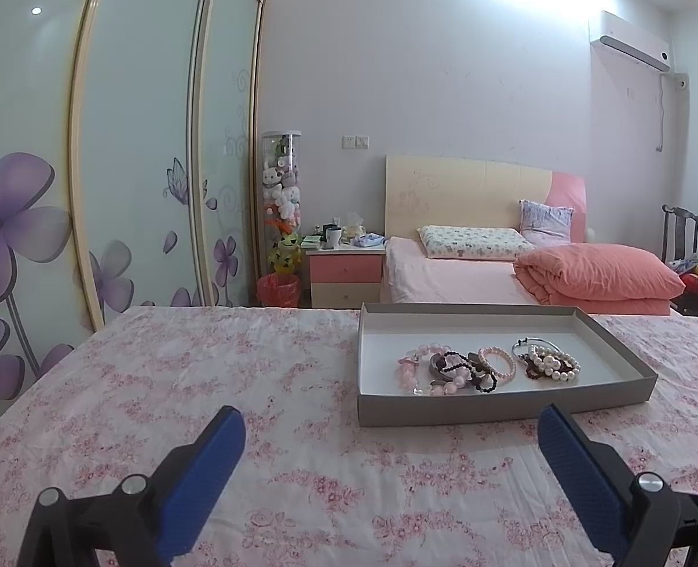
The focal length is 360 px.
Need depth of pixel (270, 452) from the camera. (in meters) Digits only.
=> 0.263
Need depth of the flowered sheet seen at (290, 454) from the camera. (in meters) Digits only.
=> 0.261
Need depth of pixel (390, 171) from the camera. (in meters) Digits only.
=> 2.230
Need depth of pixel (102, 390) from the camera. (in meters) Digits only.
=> 0.329
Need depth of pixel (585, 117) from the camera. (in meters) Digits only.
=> 2.050
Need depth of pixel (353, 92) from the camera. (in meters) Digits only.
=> 2.141
